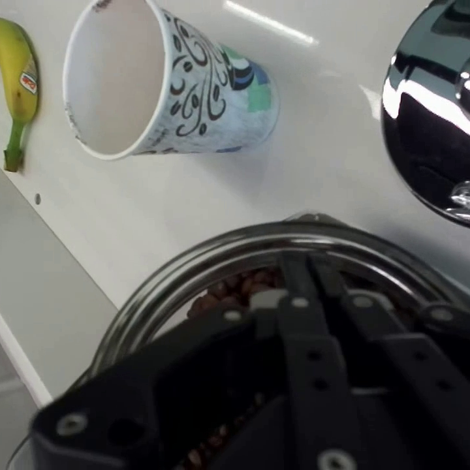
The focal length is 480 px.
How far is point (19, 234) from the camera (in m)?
0.504
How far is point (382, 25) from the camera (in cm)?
27.5
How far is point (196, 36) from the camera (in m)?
0.252
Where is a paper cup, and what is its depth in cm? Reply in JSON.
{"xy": [166, 95], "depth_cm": 22.8}
